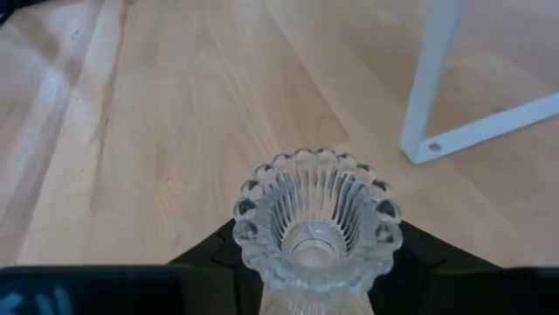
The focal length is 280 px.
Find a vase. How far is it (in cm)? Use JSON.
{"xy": [317, 233], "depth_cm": 8.6}
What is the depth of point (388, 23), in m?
0.266
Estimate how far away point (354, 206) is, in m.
0.077
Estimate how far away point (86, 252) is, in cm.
18.2
